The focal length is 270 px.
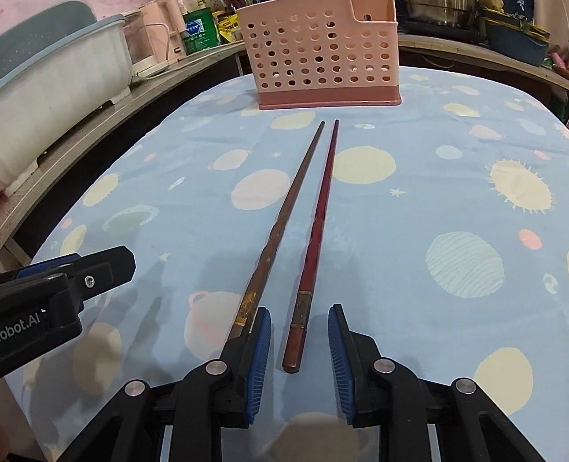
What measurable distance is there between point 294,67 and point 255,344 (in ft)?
1.005

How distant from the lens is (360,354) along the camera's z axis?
8.3cm

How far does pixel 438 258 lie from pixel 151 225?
21.4cm

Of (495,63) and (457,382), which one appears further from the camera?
(495,63)

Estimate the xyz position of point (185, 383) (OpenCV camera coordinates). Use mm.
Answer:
(-30, 44, 68)

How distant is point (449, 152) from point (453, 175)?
0.121 ft

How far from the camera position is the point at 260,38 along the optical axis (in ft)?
0.880

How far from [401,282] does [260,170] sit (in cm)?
14.9

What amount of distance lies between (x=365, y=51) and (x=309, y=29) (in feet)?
0.223

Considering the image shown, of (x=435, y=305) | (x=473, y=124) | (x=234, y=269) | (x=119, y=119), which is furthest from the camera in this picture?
(x=119, y=119)

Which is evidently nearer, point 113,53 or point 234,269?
point 234,269

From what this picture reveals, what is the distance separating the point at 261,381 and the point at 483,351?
0.331ft

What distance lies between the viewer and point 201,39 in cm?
70.8

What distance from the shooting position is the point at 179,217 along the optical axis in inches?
8.21

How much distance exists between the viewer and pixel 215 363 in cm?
7.7

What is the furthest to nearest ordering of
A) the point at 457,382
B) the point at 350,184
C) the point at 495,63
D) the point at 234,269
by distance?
the point at 495,63 > the point at 350,184 > the point at 234,269 > the point at 457,382

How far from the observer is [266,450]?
0.286ft

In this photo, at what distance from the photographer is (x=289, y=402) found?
0.101m

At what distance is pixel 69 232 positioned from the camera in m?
0.249

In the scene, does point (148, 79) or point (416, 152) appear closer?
point (416, 152)

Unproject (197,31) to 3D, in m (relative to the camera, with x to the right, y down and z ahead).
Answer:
(-0.292, -0.656, 0.681)

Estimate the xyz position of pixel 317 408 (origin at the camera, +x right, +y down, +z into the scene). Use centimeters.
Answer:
(1.3, 7.5, 9.7)

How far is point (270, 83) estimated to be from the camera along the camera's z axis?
1.024ft
